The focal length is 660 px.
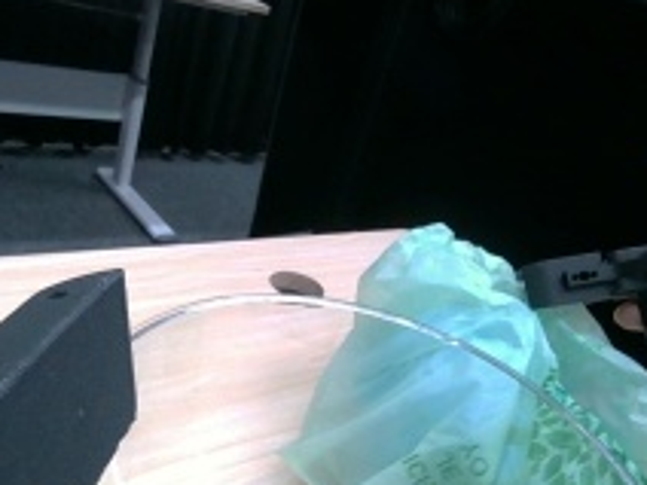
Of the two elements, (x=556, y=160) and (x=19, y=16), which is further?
(x=19, y=16)

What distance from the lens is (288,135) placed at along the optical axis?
162.8cm

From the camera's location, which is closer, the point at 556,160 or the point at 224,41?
the point at 556,160

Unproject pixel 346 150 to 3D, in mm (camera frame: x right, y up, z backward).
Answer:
(60, 233, -1706)

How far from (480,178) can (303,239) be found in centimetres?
93.2

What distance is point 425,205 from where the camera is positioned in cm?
164.1

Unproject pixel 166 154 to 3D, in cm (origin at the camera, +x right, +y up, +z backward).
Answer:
(-61.4, 34.6, -263.5)

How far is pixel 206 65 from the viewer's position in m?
2.524

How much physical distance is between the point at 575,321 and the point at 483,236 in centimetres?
118.3

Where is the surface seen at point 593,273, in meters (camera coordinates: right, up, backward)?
(0.138, -0.016, -0.334)

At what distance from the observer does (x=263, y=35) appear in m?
2.591

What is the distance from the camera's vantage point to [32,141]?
2.371 m

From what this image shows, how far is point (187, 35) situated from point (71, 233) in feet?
2.980

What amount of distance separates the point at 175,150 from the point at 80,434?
2.644 m

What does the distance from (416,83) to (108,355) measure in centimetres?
165.7

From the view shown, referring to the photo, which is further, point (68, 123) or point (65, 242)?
point (68, 123)

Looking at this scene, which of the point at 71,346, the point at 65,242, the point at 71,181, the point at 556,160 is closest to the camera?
the point at 71,346

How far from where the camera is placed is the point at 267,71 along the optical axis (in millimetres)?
2679

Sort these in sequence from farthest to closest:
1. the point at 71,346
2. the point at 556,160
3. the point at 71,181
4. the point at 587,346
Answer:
the point at 71,181 → the point at 556,160 → the point at 587,346 → the point at 71,346

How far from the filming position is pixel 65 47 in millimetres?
2113

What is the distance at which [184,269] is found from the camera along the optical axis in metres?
0.557

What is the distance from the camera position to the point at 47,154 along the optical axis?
92.80 inches

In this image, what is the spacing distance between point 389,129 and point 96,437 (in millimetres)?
1670
